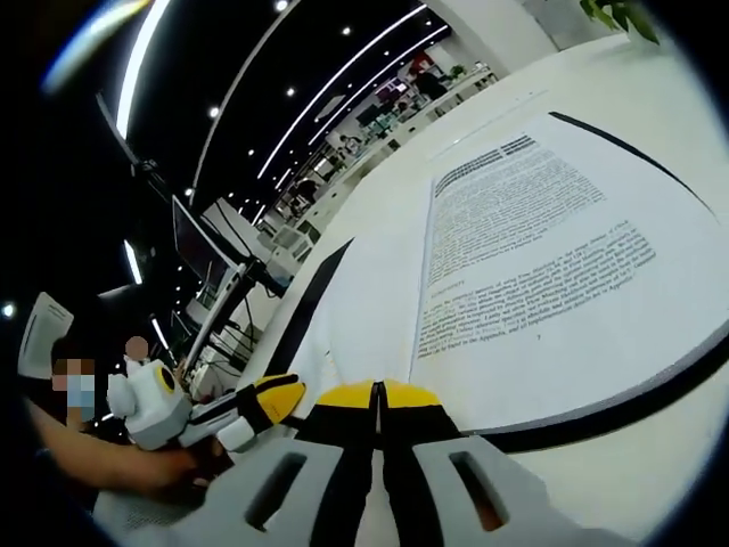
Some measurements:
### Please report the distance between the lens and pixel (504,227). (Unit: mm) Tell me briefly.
Along the camera's viewing axis, pixel (504,227) is 133 millimeters out.

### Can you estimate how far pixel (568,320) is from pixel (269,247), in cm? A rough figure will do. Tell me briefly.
The distance of pixel (269,247) from pixel (568,320) is about 411 centimeters.

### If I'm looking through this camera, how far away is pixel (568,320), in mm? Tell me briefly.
The distance from the camera to pixel (568,320) is 69 millimeters.

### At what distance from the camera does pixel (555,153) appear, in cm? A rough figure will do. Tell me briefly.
The distance from the camera to pixel (555,153) is 13 centimeters.

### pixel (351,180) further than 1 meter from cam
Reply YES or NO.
YES

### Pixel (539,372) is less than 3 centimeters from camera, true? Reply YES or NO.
NO

